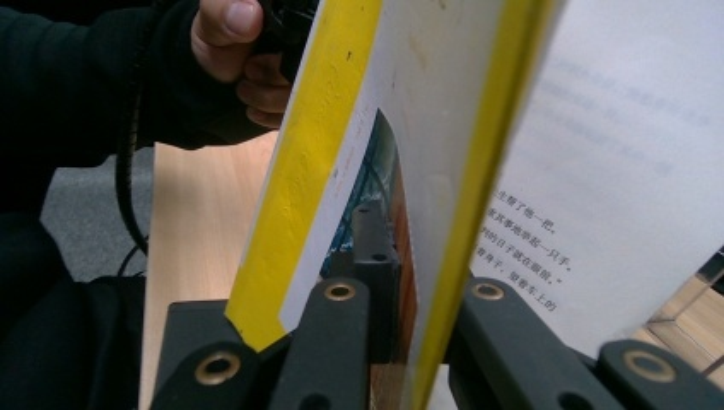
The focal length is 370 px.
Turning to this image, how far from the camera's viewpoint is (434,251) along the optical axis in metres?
0.064

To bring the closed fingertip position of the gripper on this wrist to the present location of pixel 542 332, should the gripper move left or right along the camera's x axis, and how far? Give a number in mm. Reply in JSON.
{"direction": "right", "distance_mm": 22}

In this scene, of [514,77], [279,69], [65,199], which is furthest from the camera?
[65,199]

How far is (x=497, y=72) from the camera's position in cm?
5.0

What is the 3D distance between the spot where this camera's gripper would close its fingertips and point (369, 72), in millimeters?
49

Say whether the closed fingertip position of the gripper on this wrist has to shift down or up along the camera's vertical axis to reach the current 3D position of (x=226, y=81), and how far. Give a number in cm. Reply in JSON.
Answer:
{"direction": "up", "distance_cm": 8.2}

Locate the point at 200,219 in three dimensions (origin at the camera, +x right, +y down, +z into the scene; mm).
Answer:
(-149, 14, 343)

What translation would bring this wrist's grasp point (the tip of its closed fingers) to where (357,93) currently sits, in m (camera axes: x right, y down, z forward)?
(-0.010, -0.044, 0.012)

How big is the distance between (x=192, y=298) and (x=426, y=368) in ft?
0.805

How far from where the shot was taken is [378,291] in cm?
7.7

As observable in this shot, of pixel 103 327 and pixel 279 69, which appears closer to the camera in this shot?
pixel 279 69

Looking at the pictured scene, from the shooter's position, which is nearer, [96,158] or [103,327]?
[103,327]

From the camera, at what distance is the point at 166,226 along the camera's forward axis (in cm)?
32.5

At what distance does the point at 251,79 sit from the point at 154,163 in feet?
0.756

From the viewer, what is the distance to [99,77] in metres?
0.265

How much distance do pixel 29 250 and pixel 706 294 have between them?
25.88 inches

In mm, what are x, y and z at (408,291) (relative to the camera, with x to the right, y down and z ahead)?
(9, 17, 73)

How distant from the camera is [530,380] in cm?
5.1

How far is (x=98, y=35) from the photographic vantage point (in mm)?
257

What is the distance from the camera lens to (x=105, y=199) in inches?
49.52

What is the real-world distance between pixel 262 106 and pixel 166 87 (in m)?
0.070

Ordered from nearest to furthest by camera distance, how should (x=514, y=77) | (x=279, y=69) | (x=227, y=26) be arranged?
(x=514, y=77)
(x=227, y=26)
(x=279, y=69)

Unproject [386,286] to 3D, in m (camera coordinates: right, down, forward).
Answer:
(0.005, 0.017, 0.077)

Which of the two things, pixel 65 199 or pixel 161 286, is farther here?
pixel 65 199

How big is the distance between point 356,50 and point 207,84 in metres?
0.144

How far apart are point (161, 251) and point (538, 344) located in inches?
12.08

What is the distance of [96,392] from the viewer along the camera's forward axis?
21.4 cm
